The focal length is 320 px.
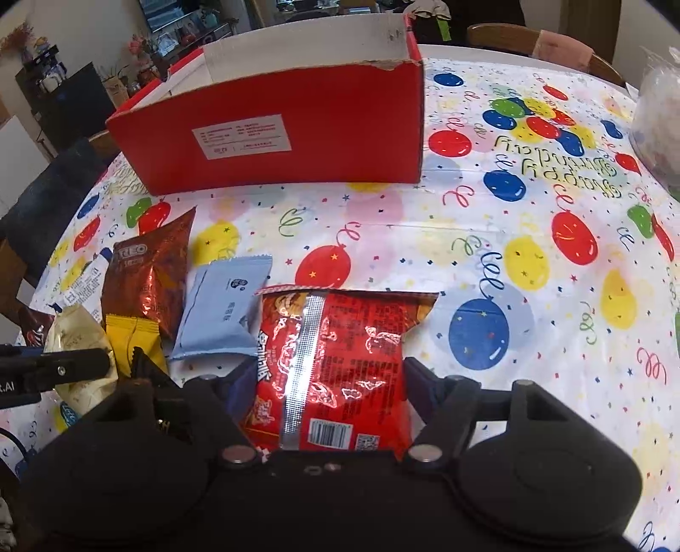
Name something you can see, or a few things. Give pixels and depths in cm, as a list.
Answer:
- glossy red bag (336, 361): 13.4 cm

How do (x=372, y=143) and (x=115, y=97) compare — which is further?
(x=115, y=97)

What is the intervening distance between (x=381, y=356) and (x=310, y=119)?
0.550 feet

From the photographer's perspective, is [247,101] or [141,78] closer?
[247,101]

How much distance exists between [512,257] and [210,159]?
253 mm

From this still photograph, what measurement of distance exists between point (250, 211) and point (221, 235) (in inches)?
1.26

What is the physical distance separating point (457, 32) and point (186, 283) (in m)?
1.938

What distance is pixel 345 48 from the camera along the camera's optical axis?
0.306m

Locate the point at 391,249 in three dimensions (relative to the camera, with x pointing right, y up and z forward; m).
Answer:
(0.039, 0.028, 0.212)

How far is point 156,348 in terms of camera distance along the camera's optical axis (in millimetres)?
170

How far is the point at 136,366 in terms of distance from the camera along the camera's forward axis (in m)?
0.160

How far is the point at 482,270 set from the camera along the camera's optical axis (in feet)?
0.632

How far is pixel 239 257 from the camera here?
0.756 ft

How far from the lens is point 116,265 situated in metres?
0.186

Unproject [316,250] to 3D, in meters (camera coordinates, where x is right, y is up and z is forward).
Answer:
(-0.012, 0.028, 0.221)

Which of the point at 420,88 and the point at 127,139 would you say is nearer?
the point at 420,88

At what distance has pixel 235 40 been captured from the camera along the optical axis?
12.02 inches

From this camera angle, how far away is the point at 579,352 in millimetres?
151
